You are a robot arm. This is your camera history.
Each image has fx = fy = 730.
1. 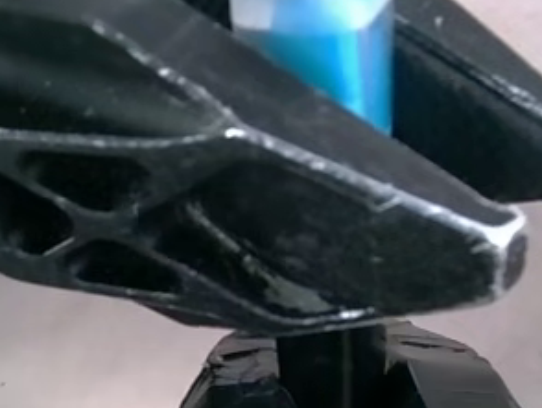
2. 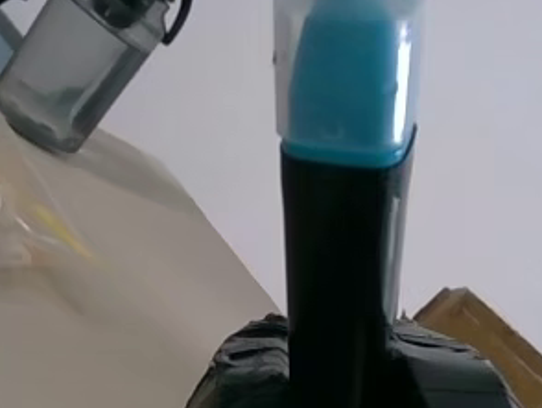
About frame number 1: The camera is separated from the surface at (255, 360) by 0.075 meters.
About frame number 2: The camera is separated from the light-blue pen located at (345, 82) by 0.065 meters.
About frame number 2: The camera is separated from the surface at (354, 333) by 0.070 meters.
